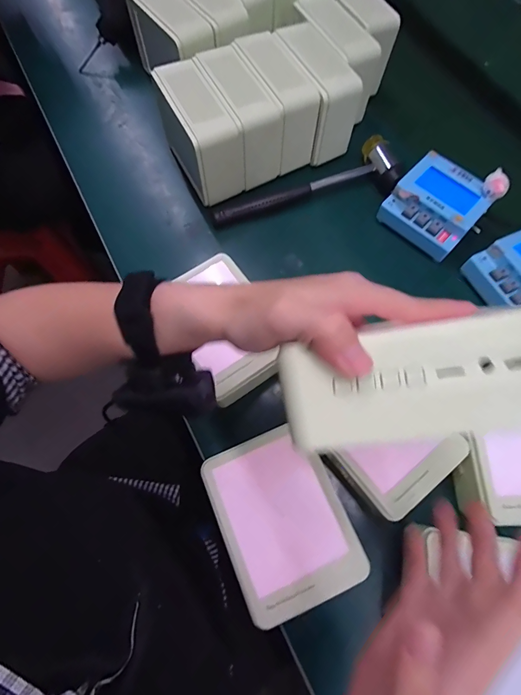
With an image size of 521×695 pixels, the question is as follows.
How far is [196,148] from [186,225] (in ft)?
0.362

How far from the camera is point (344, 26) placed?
0.461m

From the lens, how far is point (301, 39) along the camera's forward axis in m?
0.453

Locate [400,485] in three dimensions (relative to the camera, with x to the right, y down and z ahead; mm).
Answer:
(124, 121, 317)

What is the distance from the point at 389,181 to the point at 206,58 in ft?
0.897

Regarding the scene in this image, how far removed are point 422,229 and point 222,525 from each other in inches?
15.67

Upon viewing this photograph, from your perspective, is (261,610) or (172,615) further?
(172,615)

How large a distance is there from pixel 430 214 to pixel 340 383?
14.02 inches

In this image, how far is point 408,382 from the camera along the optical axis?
167 mm

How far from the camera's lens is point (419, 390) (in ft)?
0.546

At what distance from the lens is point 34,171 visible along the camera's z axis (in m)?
0.726

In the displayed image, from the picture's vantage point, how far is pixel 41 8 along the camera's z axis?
651 mm

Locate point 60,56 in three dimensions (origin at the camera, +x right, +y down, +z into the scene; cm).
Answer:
(-32.9, -48.0, 59.5)

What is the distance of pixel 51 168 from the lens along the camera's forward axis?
73.7cm

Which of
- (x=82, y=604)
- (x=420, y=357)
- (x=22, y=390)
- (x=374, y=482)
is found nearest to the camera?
(x=420, y=357)

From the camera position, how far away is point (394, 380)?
6.64 inches

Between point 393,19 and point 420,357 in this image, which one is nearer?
point 420,357

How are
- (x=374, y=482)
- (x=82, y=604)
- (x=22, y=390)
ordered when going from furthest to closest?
(x=82, y=604), (x=374, y=482), (x=22, y=390)

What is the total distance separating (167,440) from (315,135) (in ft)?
1.474

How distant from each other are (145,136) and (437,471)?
57.9cm

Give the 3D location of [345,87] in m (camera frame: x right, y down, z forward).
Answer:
(0.100, -0.305, 0.423)

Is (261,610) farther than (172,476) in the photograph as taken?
No

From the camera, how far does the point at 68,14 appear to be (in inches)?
25.88
